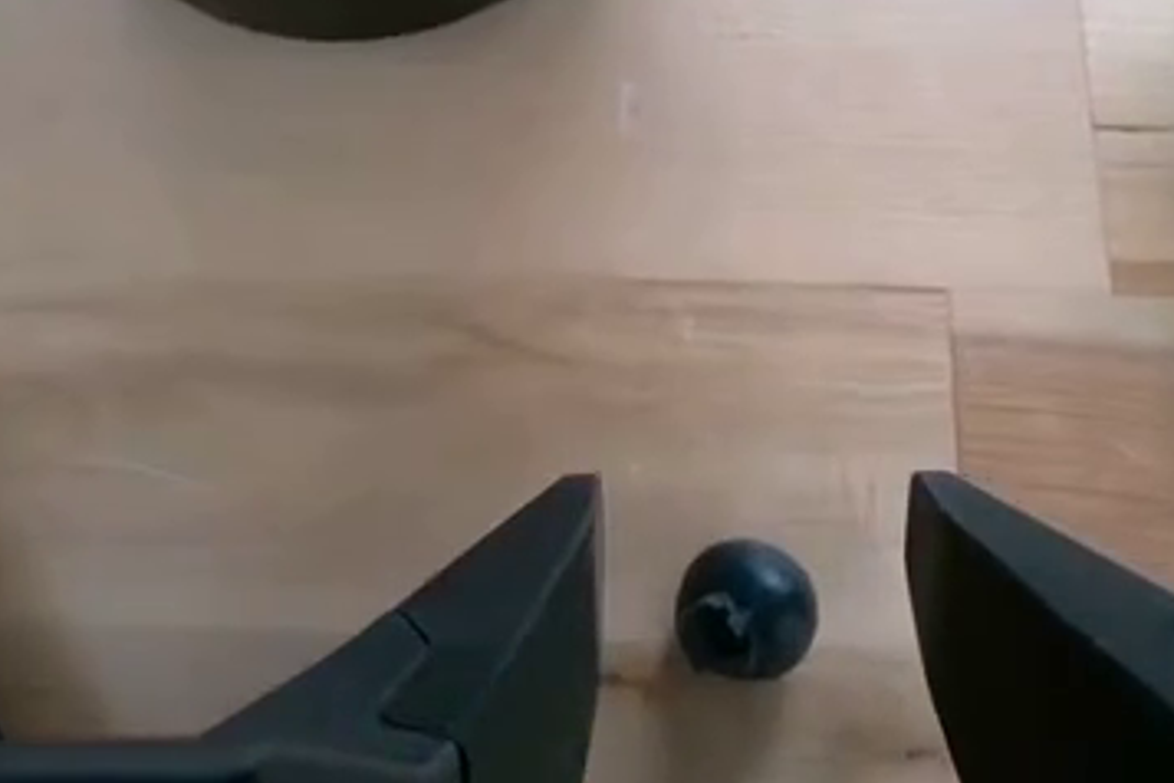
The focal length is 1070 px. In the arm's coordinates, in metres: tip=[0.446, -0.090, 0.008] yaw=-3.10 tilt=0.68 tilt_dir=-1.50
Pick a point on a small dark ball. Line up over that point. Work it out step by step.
Small dark ball: at (748, 606)
Where the gripper would land: (765, 527)
Error right in the image ≈ -0.002 m
Error up in the image ≈ -0.009 m
Image right, in the arm's axes = (cos(yaw), sin(yaw)) = (cos(-3.10), sin(-3.10)) = (-0.999, -0.042)
Image up, in the arm's axes = (-sin(yaw), cos(yaw)) = (0.042, -0.999)
Move = error right × image right + error up × image up = -0.002 × (-0.999, -0.042) + (-0.009) × (0.042, -0.999) = (0.002, 0.009) m
Goal = tip + move = (0.446, -0.090) + (0.002, 0.009) = (0.448, -0.081) m
Distance to move = √(0.002² + 0.009²) = 0.009 m
Lined up to begin with (within 0.02 m)? 0.009 < 0.02, so yes
